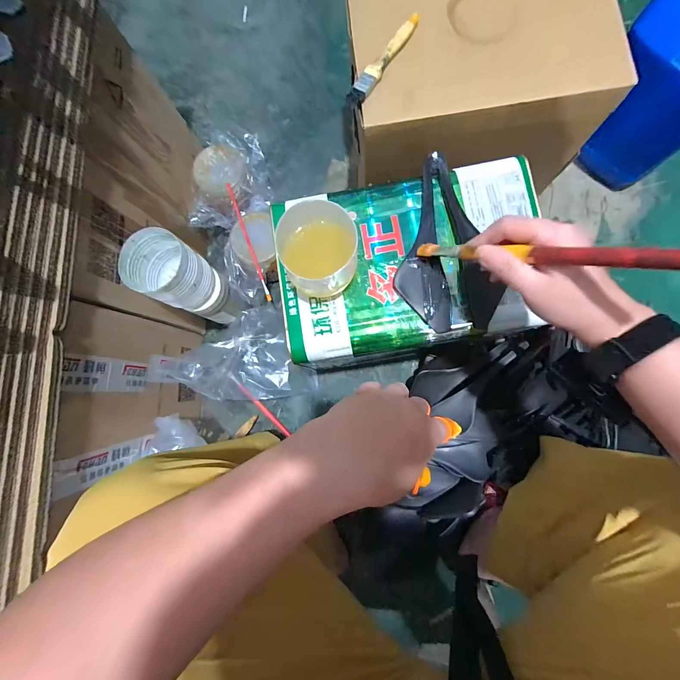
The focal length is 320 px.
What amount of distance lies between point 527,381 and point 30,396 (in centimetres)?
67.3

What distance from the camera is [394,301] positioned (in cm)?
41.1

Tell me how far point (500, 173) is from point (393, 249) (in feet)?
0.559

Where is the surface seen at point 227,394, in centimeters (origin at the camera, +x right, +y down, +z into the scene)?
(-19.7, 9.5, 56.1)

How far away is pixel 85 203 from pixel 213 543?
0.432 m

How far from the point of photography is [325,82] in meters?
0.732

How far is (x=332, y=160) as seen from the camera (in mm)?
698

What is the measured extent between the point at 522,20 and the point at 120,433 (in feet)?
2.528

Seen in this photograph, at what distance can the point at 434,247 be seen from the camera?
0.377m

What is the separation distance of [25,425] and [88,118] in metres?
0.372

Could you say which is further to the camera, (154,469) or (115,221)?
(115,221)

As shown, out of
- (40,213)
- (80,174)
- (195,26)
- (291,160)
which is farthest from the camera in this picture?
(195,26)

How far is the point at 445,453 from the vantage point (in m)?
0.554

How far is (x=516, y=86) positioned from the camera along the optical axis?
42.9cm

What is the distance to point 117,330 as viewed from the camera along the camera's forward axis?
474 mm

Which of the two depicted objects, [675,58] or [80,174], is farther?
[675,58]

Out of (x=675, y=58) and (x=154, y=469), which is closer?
(x=154, y=469)

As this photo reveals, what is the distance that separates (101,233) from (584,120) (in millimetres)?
688

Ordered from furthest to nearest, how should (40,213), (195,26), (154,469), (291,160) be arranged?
(195,26)
(291,160)
(40,213)
(154,469)

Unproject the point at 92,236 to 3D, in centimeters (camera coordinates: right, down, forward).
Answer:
(-31.4, -13.2, 40.8)

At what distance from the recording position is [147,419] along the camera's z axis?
19.68 inches

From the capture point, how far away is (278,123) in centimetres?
73.6

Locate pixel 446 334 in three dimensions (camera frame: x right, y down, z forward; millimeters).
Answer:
(138, -7, 415)
